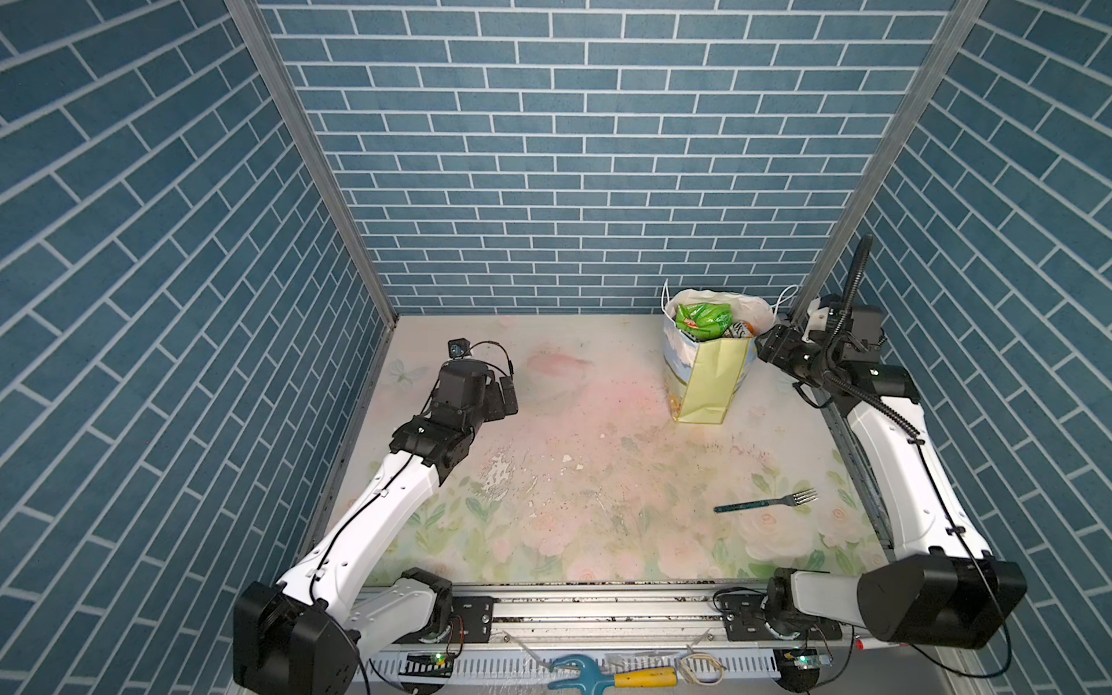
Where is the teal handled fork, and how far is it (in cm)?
(802, 497), 89.0 cm
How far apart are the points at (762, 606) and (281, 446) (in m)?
0.94
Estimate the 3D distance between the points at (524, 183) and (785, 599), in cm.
94.6
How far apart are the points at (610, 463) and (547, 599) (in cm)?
29.6
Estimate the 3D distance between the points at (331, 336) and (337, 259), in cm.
19.2
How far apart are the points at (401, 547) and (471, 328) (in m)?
0.61
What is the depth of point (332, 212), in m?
1.00
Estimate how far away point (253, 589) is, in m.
0.40
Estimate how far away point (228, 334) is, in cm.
69.6
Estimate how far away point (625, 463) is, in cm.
95.2
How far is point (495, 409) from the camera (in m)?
0.73
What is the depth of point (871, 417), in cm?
50.1
